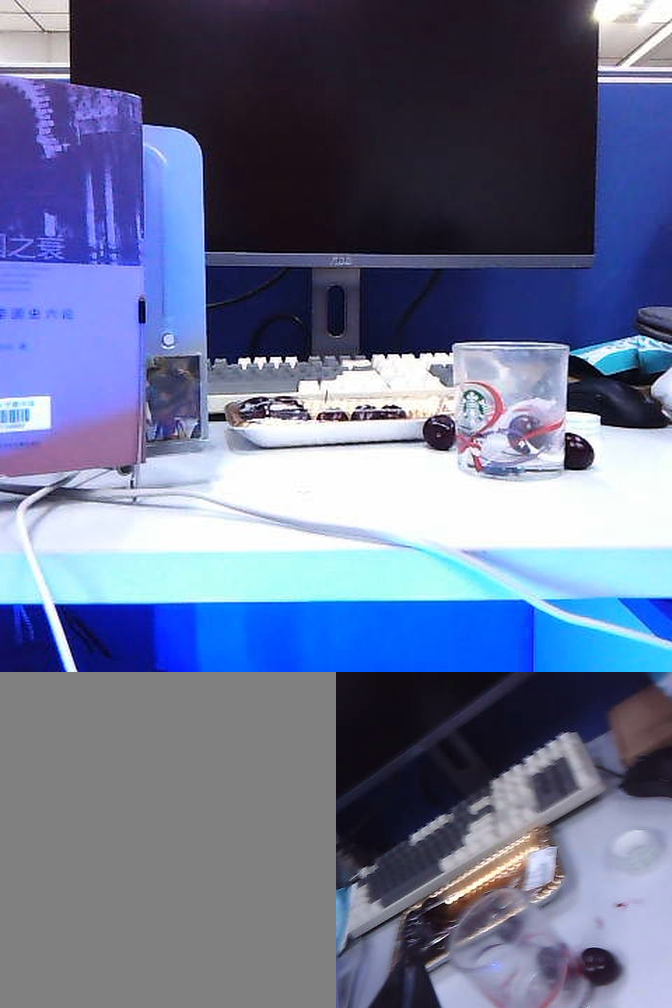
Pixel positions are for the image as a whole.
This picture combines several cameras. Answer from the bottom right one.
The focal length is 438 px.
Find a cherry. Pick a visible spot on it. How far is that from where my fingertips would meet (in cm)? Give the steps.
Where the fingertips would meet: pixel (409, 965), depth ≈ 9.6 cm
Cherry: pixel (601, 965), depth ≈ 33.5 cm
Ahead = object depth − fingertip depth = 33.5 − 9.6 = 23.9 cm
Right of the fingertips ≈ 12.3 cm
Down from the fingertips ≈ 9.2 cm
Straight-line distance = √(ahead² + right² + down²) = √(23.9² + 12.3² + 9.2²) = 28.4 cm
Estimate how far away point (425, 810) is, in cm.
80.0
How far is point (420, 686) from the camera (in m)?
0.58
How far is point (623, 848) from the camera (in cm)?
44.2
